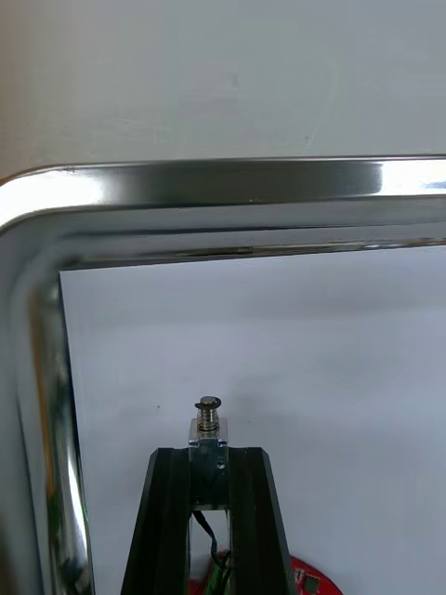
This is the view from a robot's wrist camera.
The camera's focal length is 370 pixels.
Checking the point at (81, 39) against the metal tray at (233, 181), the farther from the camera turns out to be the point at (81, 39).
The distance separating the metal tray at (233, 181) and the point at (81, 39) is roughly 0.074 m.
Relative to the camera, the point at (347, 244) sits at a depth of 0.128 m.
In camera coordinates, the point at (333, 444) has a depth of 0.134 m.
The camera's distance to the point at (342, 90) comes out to 0.126 m.
